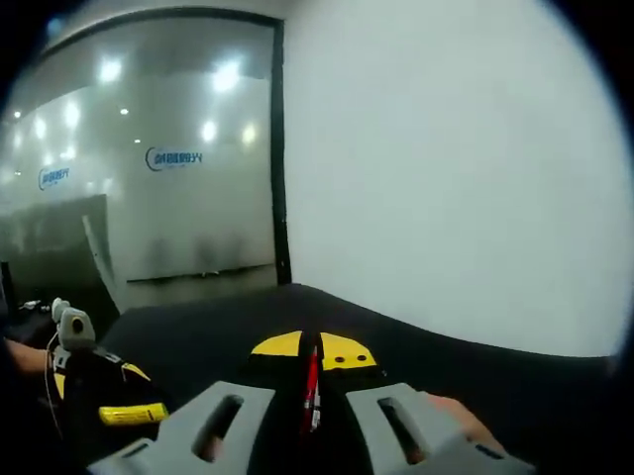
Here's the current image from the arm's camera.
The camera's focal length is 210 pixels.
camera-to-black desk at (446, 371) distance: 22.8 cm
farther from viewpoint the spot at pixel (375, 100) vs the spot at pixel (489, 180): the spot at pixel (375, 100)
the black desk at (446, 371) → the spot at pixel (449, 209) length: 28.2 cm
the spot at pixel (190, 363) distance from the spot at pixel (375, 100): 69.8 cm
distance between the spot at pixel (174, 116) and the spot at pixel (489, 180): 101.8 cm
